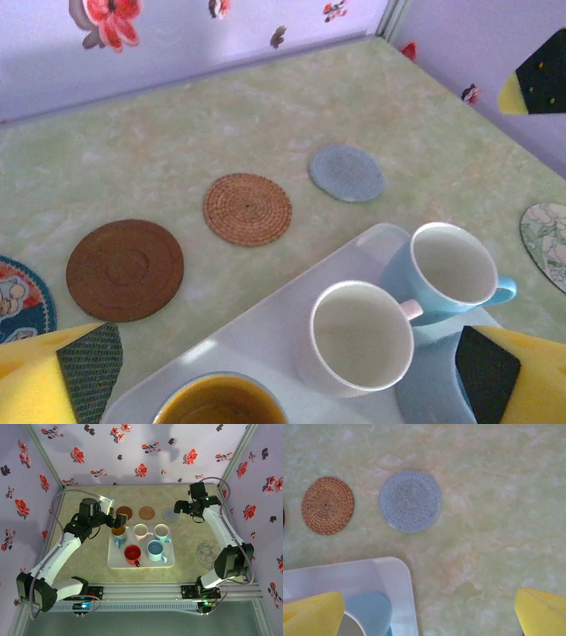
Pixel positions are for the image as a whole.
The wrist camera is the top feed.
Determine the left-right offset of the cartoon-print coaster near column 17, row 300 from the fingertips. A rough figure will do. Left: 25 cm.
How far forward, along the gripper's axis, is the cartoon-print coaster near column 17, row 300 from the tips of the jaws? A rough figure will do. 16 cm.
